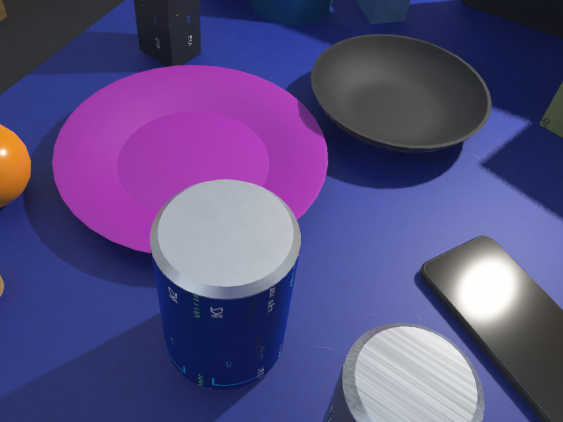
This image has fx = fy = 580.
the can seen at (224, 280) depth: 26.2 cm
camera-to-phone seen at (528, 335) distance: 37.5 cm
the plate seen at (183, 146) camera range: 46.7 cm
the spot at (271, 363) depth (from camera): 34.2 cm
